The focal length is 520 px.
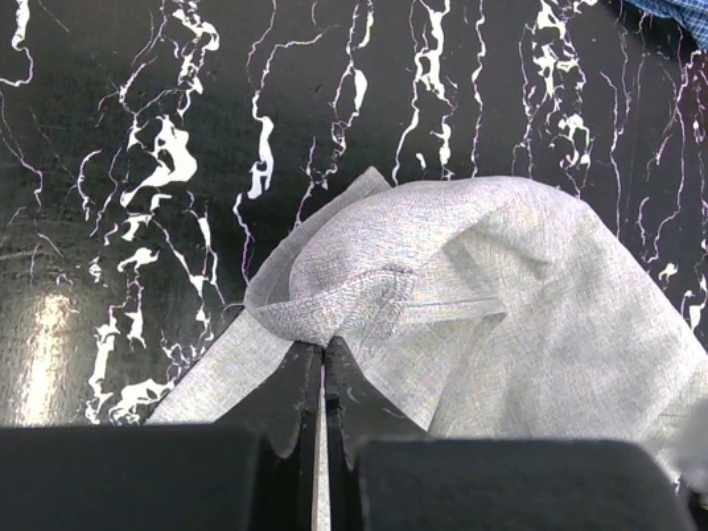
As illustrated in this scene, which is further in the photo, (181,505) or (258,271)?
(258,271)

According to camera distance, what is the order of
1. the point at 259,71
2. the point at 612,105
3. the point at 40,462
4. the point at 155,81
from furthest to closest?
the point at 612,105
the point at 259,71
the point at 155,81
the point at 40,462

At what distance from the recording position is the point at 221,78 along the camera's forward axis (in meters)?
0.312

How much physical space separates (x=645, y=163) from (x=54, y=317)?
453 mm

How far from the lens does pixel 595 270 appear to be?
0.310m

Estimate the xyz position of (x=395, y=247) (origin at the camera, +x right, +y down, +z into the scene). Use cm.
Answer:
(1.4, -0.6, 17.9)

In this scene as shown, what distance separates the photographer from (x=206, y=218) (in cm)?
30.6

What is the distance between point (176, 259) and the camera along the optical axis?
0.978ft

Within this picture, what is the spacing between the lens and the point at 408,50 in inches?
14.18

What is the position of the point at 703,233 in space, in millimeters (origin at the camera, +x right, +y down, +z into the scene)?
(306, -28, 459)

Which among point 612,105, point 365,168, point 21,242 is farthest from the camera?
point 612,105

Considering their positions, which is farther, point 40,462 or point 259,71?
point 259,71

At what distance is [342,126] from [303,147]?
3.2 cm

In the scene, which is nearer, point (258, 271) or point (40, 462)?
point (40, 462)

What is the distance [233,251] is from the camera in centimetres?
31.0

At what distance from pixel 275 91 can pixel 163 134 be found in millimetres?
75

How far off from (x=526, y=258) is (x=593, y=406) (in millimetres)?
108

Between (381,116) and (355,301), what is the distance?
233 mm

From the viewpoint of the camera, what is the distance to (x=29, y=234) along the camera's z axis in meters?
0.271

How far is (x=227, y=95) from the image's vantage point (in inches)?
12.33

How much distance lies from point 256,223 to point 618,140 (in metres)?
0.306

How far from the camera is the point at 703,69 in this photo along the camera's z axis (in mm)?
467

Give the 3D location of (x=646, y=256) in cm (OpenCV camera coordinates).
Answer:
(24.2, -0.7, 43.4)
